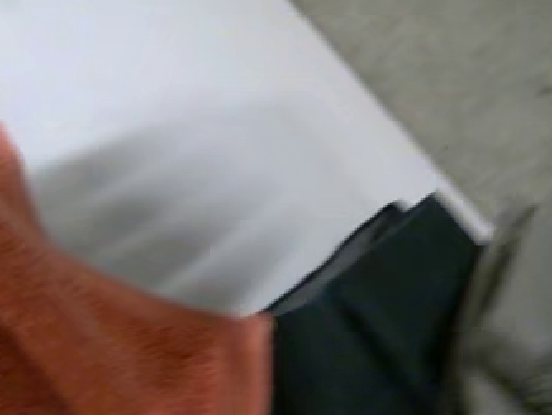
Work out how far point [295, 85] is from point [532, 182]. Report lengths in cm.
About 23.2 centimeters apart.
Can you tell if point [295, 85] is closer to the camera than point [461, 159]? Return a boolean.
True
Distance of point [532, 182] from the lens? Report lengths in cm.
57.2 centimeters, roughly.
Check which of point [318, 15] and point [200, 260] is farther from the camera.
The more distant is point [318, 15].
Compare point [414, 248] with point [387, 95]: which one is closer to the camera?
Looks like point [414, 248].
What distance separates point [414, 248] from point [461, 159]? Report lengths in cm.
About 32.7 centimeters.
